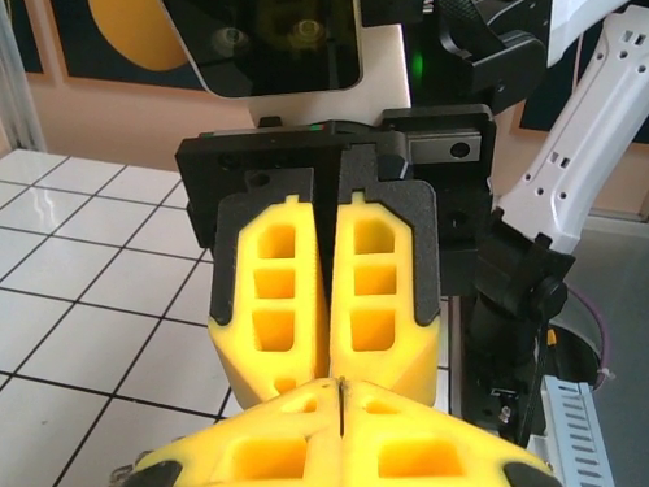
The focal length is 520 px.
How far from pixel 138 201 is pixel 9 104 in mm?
329

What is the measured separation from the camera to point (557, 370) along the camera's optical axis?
51.5 cm

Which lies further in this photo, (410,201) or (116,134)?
(116,134)

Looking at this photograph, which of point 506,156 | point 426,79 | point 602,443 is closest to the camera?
point 426,79

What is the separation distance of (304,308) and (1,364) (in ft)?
1.583

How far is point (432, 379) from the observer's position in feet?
0.414

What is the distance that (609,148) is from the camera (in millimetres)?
393

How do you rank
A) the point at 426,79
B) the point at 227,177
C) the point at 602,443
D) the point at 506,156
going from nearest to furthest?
the point at 227,177, the point at 426,79, the point at 602,443, the point at 506,156

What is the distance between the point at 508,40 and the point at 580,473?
0.363 m

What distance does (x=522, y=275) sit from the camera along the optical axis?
0.422m

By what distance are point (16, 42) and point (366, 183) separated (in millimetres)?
874

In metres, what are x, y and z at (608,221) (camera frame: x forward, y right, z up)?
(0.721, 0.403, 0.031)

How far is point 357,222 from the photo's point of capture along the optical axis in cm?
13.3

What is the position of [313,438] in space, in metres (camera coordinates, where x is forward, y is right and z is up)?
(0.072, -0.001, -0.027)

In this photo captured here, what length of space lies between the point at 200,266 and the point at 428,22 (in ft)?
1.490

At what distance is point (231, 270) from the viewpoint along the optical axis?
13.1 centimetres

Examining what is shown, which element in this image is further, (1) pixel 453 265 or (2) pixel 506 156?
(2) pixel 506 156

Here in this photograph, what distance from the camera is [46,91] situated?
2.745 feet

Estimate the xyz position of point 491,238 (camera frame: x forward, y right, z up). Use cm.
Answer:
(43.8, 14.3, 0.5)

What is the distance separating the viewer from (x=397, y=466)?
0.075 metres

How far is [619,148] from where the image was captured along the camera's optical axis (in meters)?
0.397

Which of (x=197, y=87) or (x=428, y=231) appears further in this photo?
(x=197, y=87)

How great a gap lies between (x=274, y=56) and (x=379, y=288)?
6.3cm
